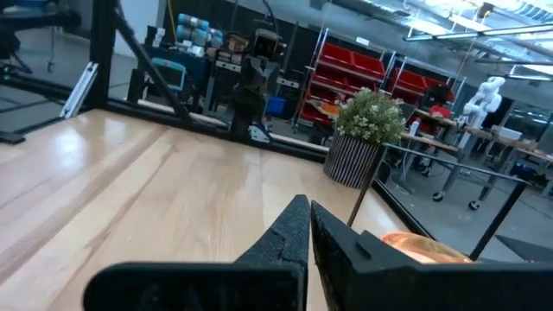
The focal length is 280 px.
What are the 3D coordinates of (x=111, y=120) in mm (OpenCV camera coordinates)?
(-385, -87, 643)

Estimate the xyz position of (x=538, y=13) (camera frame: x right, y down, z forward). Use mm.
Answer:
(4053, -2243, 4311)

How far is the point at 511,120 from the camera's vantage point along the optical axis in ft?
14.659

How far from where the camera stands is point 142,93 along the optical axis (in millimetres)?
812

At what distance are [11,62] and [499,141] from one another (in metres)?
4.303

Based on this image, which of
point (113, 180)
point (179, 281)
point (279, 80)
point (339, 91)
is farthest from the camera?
point (339, 91)

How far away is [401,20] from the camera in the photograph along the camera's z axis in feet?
15.563

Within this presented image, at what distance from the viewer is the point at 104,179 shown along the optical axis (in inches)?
16.42

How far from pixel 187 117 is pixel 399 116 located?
0.518m

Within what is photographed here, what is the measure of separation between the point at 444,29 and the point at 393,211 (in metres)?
5.352

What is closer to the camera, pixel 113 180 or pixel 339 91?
pixel 113 180

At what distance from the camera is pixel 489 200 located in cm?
407.2

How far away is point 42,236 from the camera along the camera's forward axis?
11.40 inches

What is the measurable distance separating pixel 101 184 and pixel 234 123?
0.392 meters

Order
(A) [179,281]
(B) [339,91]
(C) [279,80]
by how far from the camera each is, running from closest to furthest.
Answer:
(A) [179,281], (C) [279,80], (B) [339,91]

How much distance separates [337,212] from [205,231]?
26.6 centimetres

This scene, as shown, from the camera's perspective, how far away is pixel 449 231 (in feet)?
9.089

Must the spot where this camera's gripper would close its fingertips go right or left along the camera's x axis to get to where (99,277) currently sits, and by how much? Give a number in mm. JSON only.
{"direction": "left", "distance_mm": 34}

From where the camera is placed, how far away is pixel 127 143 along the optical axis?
0.555 m

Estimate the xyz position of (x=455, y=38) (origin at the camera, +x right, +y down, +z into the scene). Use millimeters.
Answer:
(3030, -2030, 4697)

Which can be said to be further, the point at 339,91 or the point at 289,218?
the point at 339,91

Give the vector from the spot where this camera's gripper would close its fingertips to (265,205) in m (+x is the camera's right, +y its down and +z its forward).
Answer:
(-0.030, 0.063, 0.375)

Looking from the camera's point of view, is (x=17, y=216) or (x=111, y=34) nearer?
(x=17, y=216)

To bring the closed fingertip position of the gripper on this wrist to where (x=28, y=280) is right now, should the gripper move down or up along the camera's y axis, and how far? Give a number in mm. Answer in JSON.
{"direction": "down", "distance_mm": 89}

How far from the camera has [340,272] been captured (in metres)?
0.067

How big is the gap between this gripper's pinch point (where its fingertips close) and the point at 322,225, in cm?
2.7

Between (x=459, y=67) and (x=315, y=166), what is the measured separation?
5297mm
